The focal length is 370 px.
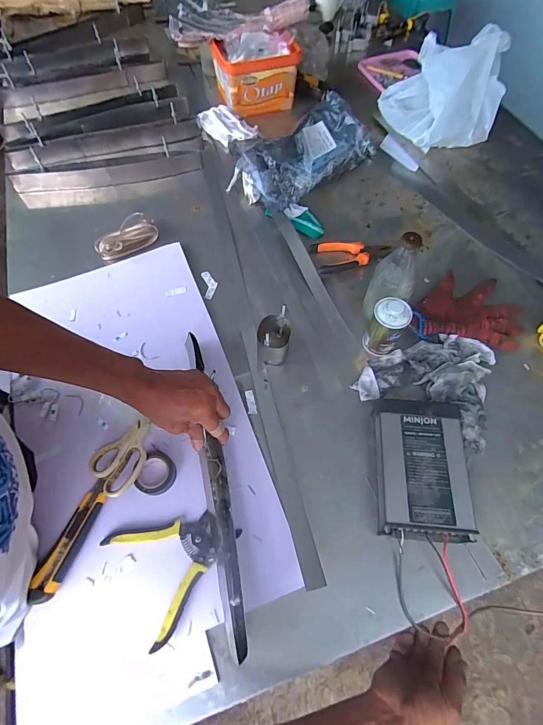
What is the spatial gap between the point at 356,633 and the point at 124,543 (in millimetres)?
304

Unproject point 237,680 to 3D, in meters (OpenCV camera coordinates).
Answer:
(-0.038, 0.360, 0.421)

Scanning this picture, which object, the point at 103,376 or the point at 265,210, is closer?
the point at 103,376

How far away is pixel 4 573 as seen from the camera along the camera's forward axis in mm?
339

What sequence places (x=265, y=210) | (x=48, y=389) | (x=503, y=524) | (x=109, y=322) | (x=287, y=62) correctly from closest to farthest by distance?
(x=503, y=524), (x=48, y=389), (x=109, y=322), (x=265, y=210), (x=287, y=62)

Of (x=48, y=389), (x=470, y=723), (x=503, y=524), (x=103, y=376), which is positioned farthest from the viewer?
(x=470, y=723)

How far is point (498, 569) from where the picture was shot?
1.552 ft

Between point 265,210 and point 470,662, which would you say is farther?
point 470,662

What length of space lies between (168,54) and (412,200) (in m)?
0.898

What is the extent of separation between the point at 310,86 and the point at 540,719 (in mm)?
1798

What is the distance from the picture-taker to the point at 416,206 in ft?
2.551

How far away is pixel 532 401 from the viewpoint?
582 millimetres

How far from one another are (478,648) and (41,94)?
1.930 metres

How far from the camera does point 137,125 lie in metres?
0.867

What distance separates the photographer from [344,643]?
1.428 ft

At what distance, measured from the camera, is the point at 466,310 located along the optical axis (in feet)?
2.100

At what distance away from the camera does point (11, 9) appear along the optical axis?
125.4cm

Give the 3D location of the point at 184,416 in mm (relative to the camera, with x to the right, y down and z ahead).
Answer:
(-103, 64, 441)

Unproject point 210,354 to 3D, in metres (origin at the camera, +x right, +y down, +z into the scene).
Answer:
(-0.100, -0.014, 0.610)

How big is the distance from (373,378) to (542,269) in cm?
40.7

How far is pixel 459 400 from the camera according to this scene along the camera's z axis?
1.823 ft

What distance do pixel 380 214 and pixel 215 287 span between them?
1.252 feet

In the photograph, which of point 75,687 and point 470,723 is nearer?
point 75,687
